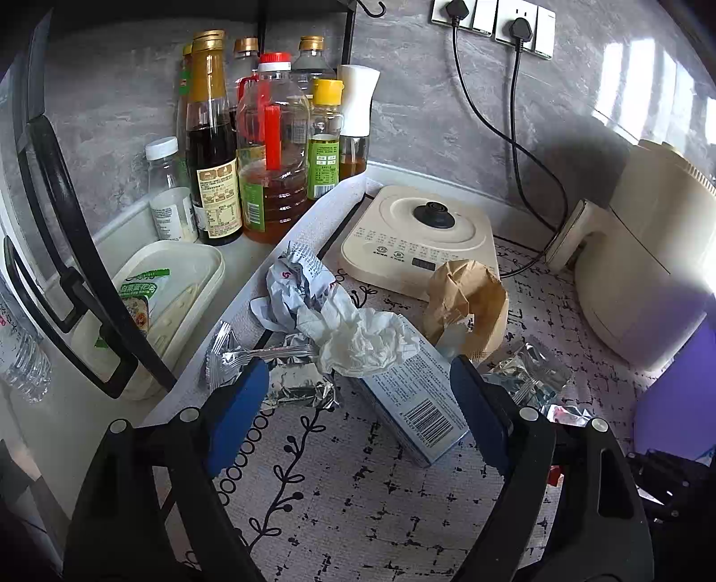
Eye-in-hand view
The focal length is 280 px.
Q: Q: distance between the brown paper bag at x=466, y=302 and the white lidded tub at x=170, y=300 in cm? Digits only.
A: 26
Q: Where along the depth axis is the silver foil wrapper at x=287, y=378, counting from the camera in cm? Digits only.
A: 17
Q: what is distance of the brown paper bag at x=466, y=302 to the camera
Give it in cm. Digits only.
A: 21
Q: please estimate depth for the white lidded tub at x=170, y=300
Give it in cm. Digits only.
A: 21
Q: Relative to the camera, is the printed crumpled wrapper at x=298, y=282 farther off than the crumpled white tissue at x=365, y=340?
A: yep
